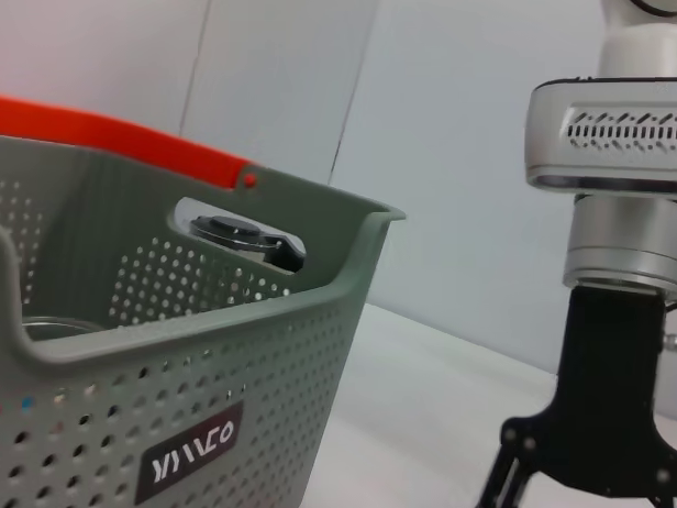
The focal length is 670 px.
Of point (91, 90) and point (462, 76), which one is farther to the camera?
point (462, 76)

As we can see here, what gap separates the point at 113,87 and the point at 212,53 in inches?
5.12

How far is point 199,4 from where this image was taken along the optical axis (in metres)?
0.602

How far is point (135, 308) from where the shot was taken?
485 millimetres

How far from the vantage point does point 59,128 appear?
0.450 metres

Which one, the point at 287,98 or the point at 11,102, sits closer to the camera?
the point at 11,102

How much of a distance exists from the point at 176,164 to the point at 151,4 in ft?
0.543

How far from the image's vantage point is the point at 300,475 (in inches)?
14.68

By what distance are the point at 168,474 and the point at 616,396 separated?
0.689 feet

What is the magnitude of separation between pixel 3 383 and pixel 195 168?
0.315 metres

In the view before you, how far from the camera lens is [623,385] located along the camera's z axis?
0.322 meters

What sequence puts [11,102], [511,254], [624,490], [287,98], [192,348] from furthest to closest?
[511,254]
[287,98]
[11,102]
[624,490]
[192,348]

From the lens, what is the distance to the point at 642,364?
1.048 feet

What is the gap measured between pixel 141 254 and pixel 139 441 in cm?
28.1

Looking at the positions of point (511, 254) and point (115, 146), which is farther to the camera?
point (511, 254)

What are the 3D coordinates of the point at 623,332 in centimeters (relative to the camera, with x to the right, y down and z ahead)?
(13.6, 3.8, 32.4)

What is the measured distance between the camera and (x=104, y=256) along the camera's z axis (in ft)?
1.594

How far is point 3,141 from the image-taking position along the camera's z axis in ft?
1.378

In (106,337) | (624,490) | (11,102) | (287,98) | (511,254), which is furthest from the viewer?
(511,254)

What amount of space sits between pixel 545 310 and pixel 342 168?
0.352m

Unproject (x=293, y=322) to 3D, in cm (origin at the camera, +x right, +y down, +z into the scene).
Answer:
(-2.0, 3.0, 29.3)

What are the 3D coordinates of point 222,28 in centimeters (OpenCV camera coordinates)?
(-11.1, -21.6, 64.3)

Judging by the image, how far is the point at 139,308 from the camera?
1.591ft
